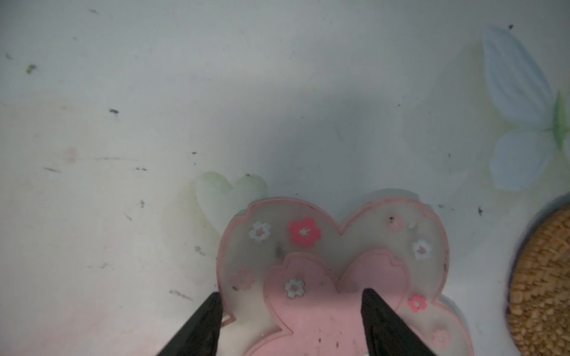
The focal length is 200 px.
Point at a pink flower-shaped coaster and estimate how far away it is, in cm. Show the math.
Location: (297, 265)
Edges: (217, 277), (446, 277)
Size in pixels = 446 − 217 = 229 px
Physical size ≈ 12.6 cm
Distance = focal length × physical size ÷ size in pixels = 200 × 12.6 ÷ 229 = 11.0 cm
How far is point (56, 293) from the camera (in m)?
0.092
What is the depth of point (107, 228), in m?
0.093
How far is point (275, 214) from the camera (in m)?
0.102
